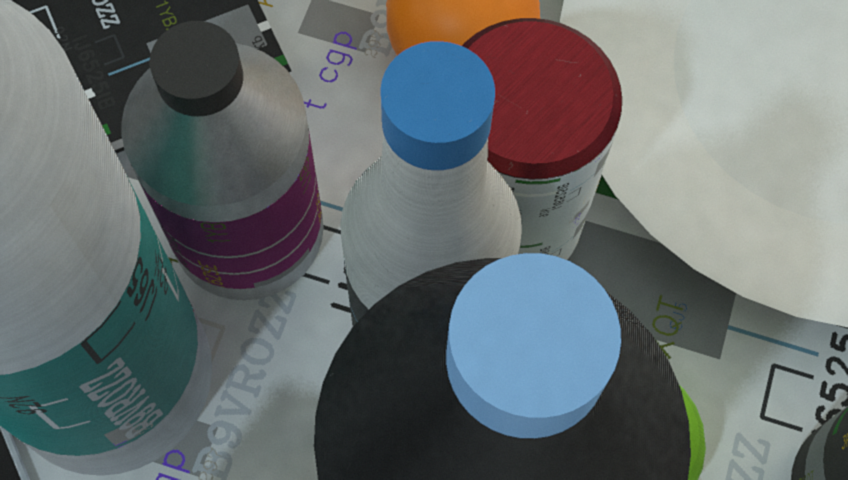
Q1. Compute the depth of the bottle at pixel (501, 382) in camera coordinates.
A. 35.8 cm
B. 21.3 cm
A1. B

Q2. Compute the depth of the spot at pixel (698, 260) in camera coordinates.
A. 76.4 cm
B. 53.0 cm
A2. B

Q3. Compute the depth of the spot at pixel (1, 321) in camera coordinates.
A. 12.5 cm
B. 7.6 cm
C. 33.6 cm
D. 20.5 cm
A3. C

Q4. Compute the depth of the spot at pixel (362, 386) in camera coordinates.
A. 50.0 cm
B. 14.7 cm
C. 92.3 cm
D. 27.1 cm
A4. D

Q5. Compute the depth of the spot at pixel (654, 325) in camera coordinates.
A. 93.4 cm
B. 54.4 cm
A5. B

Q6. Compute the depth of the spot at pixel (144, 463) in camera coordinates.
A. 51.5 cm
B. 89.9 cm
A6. A

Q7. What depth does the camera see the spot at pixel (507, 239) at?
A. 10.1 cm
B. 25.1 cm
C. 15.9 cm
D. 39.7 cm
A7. D

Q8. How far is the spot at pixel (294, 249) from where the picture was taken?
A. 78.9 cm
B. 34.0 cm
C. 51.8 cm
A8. C

